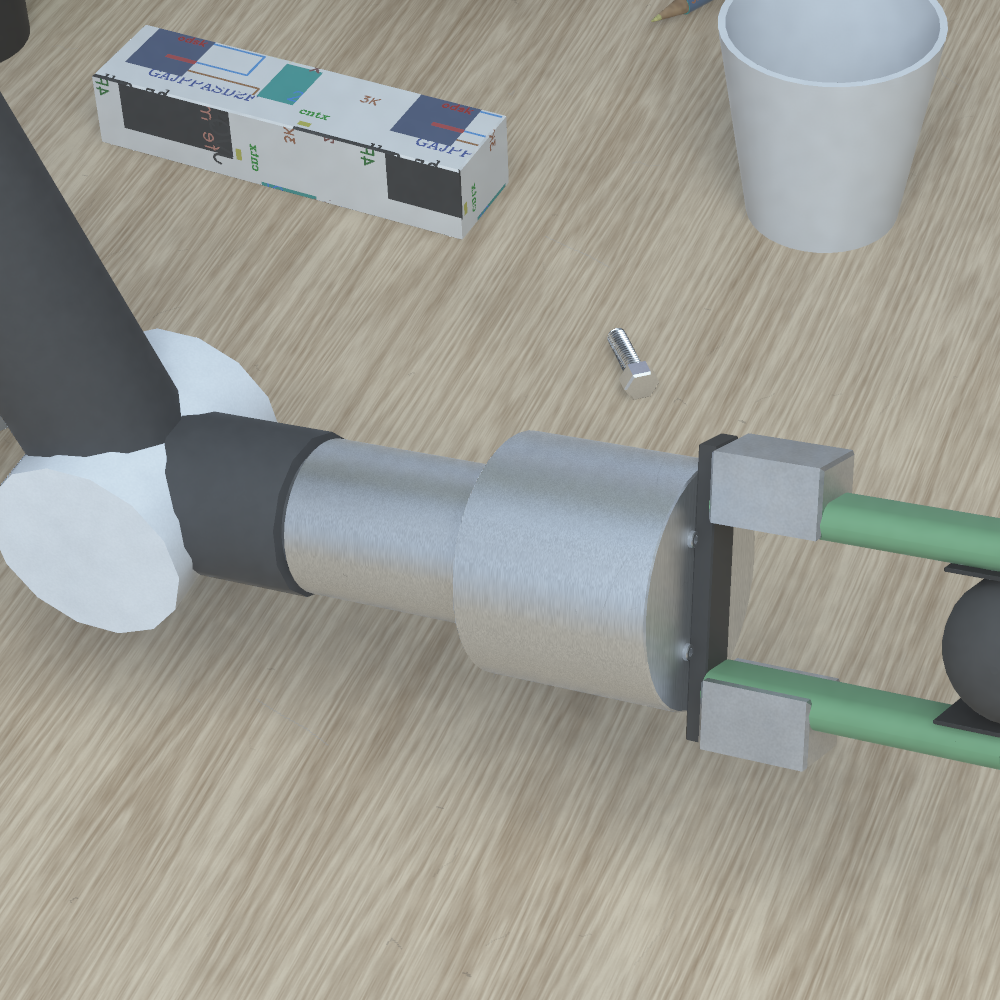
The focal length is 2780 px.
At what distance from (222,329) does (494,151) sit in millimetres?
139

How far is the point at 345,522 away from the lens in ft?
2.73

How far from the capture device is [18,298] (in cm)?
81.8

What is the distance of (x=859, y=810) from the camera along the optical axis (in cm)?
91.1

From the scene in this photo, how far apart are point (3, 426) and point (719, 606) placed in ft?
1.22

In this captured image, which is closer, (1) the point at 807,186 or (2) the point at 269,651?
(2) the point at 269,651

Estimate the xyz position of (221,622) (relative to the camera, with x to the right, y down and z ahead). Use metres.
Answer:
(-0.099, 0.043, 0.986)

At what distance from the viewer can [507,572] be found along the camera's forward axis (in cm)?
79.1

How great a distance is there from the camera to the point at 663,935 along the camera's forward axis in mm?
875

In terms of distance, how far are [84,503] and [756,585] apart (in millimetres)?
259

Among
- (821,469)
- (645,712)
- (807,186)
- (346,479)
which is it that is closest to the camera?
(821,469)

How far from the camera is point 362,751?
0.94 metres

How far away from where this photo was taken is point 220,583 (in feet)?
3.28

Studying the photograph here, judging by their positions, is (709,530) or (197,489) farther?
(197,489)

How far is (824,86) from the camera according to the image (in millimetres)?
1064

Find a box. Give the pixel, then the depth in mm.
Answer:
(303, 130), 1149 mm

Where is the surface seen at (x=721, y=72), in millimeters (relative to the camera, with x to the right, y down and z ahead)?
(98, -190, 1233)

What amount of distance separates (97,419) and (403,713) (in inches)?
6.57
